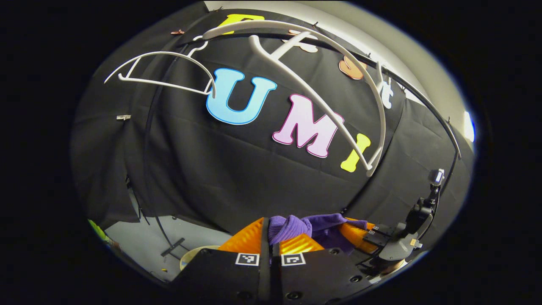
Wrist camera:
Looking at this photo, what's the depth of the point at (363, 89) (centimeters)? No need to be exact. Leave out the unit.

61

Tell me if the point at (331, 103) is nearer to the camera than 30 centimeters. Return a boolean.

False

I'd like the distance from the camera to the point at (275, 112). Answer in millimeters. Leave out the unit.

597

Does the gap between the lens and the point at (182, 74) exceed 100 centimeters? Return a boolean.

False

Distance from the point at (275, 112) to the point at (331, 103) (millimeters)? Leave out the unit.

322

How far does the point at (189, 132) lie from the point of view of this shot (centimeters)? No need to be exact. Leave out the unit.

58

